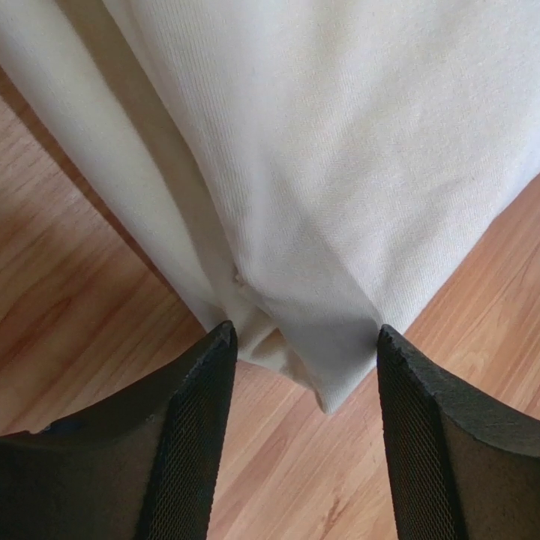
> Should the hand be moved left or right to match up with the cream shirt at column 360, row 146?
Confirmed: right.
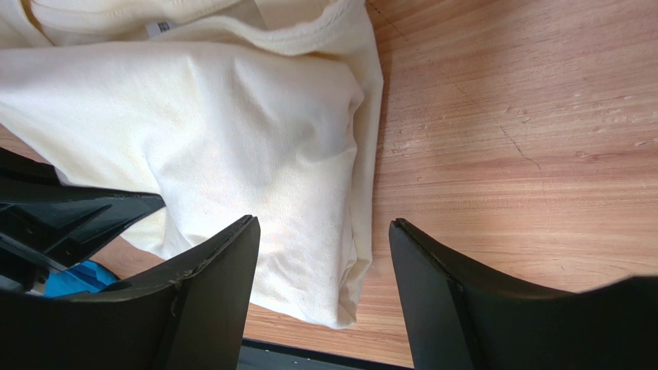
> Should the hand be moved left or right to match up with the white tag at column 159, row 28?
Confirmed: left.
